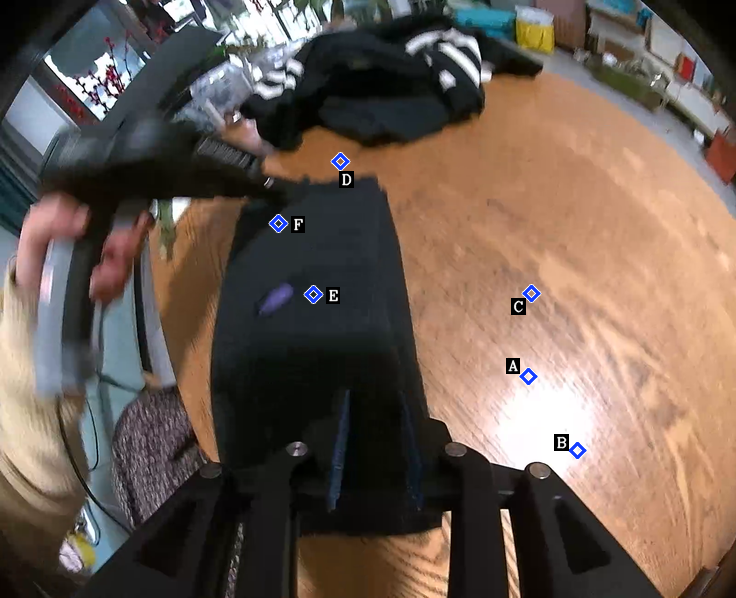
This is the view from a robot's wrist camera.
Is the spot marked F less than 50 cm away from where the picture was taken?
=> Yes
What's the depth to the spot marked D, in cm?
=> Maybe 28.8 cm.
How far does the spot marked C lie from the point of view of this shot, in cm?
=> It's roughly 18.6 cm from the lens.
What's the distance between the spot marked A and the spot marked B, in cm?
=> Just about 6.8 cm.
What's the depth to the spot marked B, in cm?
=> Maybe 13.6 cm.
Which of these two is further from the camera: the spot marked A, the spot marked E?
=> The spot marked E, by depth.
